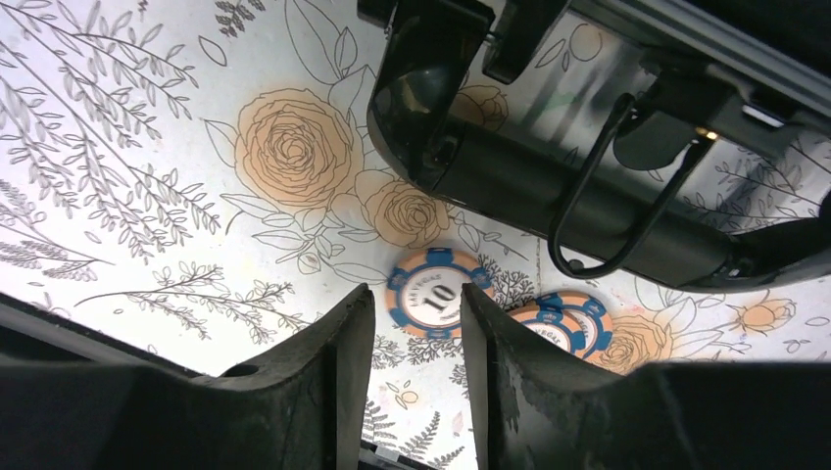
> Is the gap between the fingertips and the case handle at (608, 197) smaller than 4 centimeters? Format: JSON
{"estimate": false}
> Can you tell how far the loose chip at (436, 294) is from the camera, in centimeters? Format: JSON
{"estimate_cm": 15.6}
